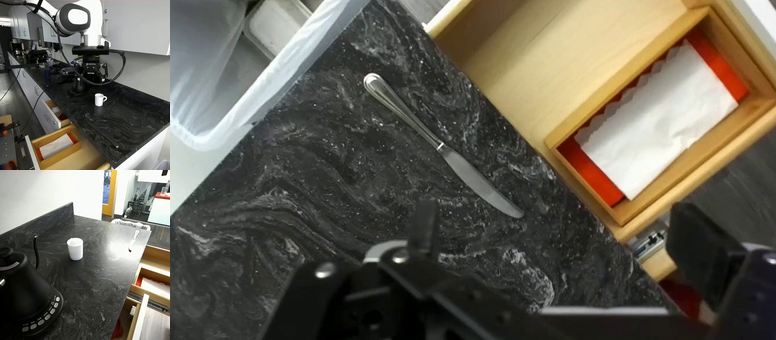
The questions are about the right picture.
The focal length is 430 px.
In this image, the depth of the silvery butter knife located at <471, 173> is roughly 48.0 cm.
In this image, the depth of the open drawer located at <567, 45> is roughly 59.2 cm.
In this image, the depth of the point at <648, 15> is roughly 57.8 cm.
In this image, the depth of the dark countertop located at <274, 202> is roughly 50.0 cm.
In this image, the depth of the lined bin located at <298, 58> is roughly 63.0 cm.
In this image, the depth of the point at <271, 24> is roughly 98.5 cm.
